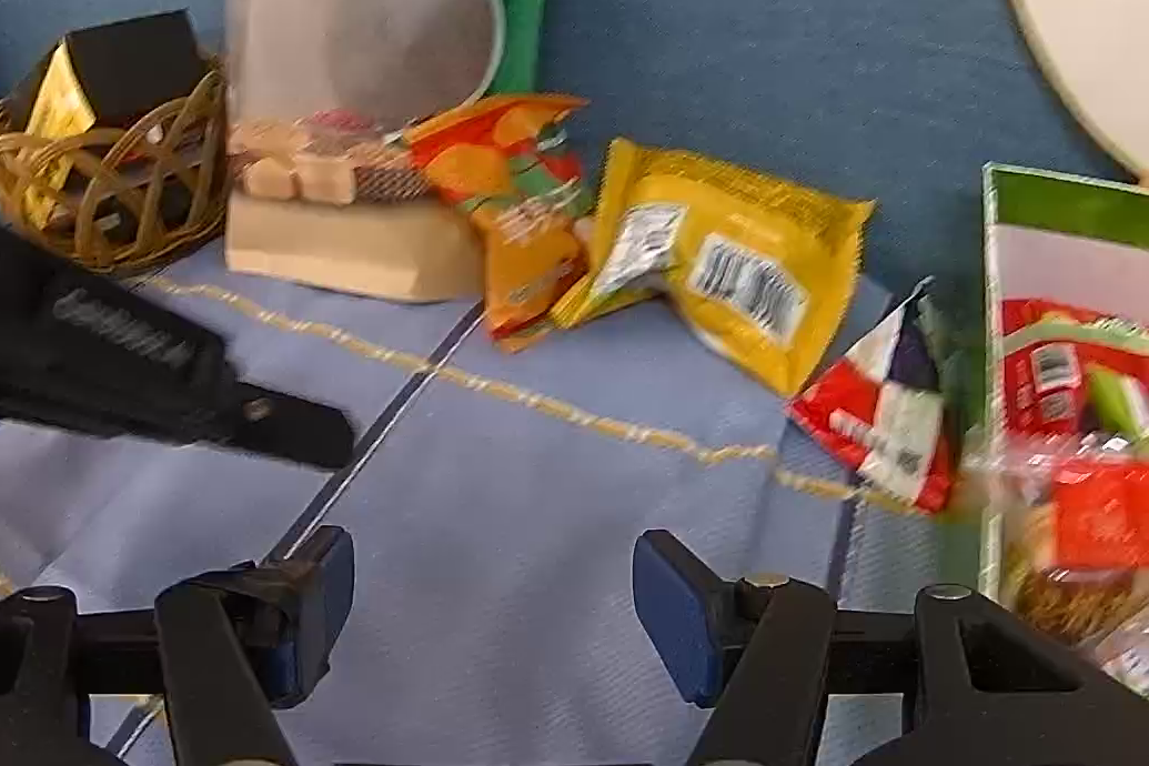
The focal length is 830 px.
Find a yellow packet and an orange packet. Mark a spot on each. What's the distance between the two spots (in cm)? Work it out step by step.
Yellow packet: at (754, 256), depth ~ 27.1 cm
Orange packet: at (501, 161), depth ~ 29.5 cm
Gap across the image ~ 9.3 cm
Depth gap = 29.5 - 27.1 = 2.4 cm
Total distance = sqrt(gap across the image**2 + depth gap**2) = sqrt(9.3**2 + 2.4**2) = 9.6 cm
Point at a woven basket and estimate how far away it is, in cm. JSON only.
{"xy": [118, 187], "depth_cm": 34.2}
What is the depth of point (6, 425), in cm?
28.8
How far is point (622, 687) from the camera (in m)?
0.192
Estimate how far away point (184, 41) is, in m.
0.368
